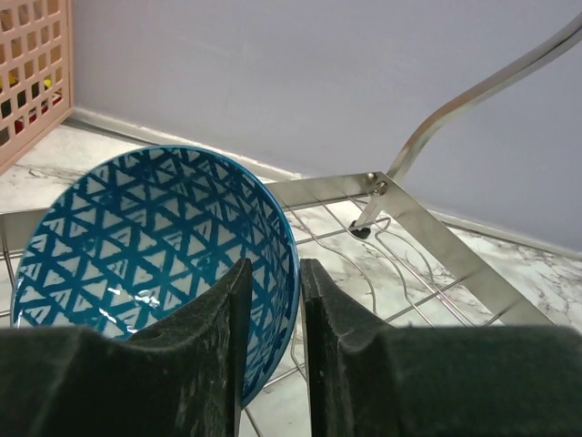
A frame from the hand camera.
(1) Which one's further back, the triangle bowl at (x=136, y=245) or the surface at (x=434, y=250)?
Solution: the surface at (x=434, y=250)
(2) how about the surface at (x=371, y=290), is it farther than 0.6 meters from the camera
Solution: nope
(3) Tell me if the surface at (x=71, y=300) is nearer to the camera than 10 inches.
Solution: yep
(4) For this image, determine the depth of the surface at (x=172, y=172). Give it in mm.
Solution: 160 millimeters
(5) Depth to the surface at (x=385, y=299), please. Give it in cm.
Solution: 33.1 centimeters
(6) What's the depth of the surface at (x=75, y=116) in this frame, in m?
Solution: 0.381 meters
